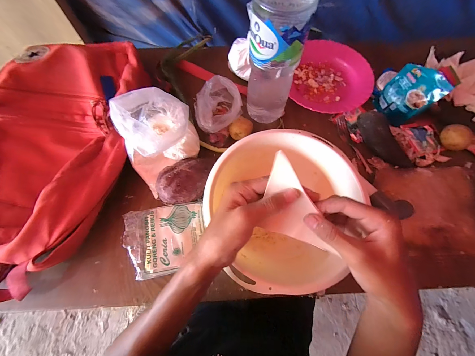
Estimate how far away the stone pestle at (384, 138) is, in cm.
41.6
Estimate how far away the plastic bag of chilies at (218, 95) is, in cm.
42.1
